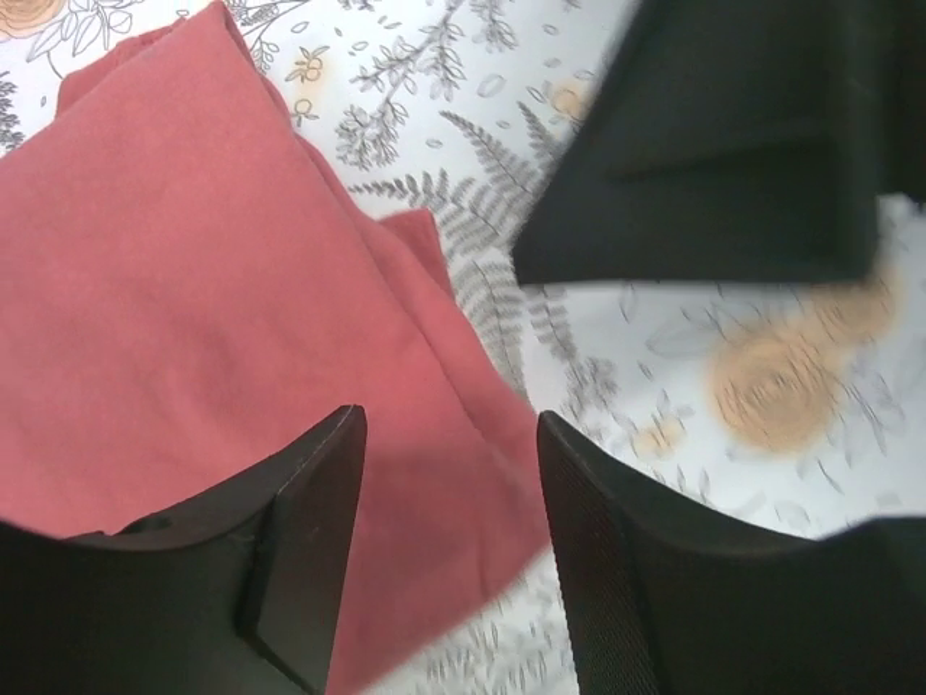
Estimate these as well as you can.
How much reach is still needed along the approach axis to get level with the red cloth seen at 204,297?
A: 9.1 centimeters
B: 2.1 centimeters
C: 19.0 centimeters
D: 4.4 centimeters
D: 4.4 centimeters
Would the tool's pointing direction hit within 4 centimeters of the red cloth seen at 204,297?
A: Yes
B: No
B: No
